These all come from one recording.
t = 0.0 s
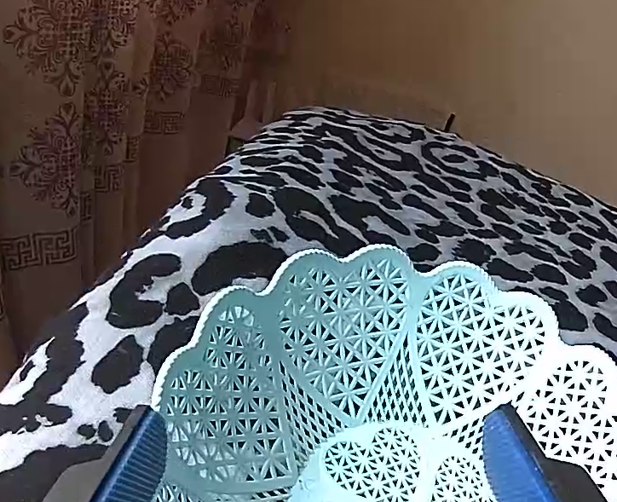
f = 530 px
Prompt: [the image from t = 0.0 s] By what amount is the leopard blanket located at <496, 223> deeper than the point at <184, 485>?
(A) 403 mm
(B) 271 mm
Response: B

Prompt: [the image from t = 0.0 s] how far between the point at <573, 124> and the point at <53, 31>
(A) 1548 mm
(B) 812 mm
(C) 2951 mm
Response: A

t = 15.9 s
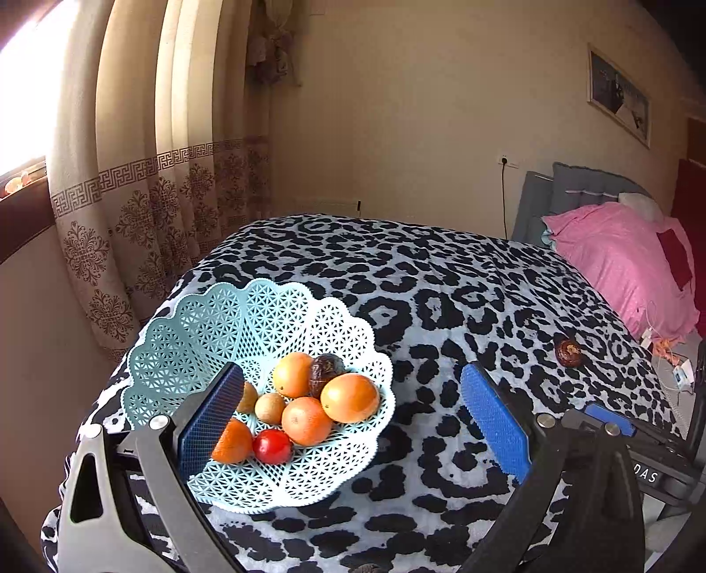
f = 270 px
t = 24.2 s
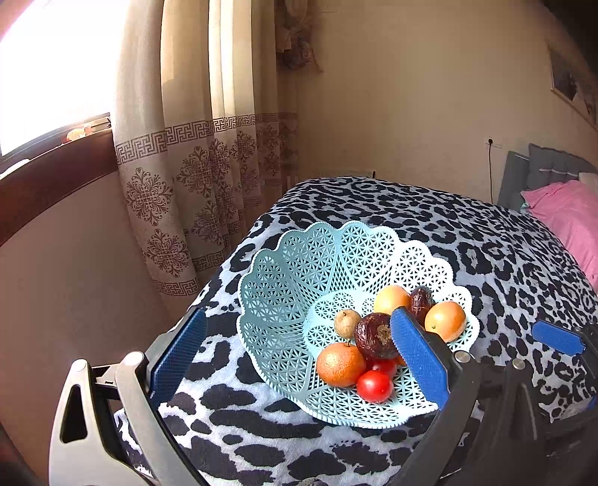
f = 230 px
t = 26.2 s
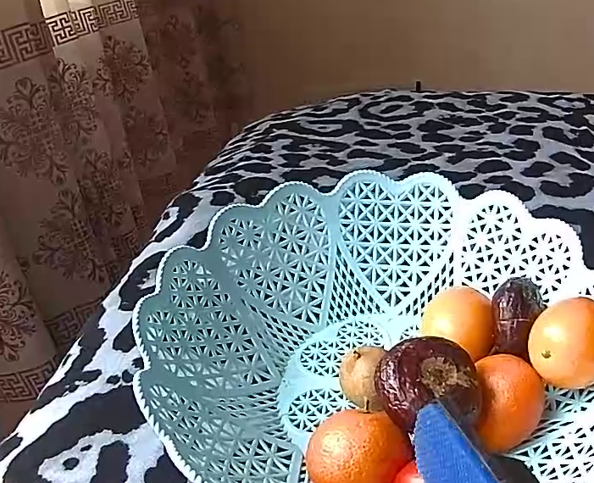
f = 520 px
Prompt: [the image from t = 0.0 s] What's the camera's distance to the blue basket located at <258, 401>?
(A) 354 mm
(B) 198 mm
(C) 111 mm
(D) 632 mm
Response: B

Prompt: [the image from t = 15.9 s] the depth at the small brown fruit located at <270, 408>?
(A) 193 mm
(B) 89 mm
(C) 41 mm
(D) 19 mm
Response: A

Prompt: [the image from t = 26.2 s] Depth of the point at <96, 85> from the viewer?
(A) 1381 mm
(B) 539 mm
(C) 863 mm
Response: C

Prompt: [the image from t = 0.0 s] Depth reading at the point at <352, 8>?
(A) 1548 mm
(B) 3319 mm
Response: A

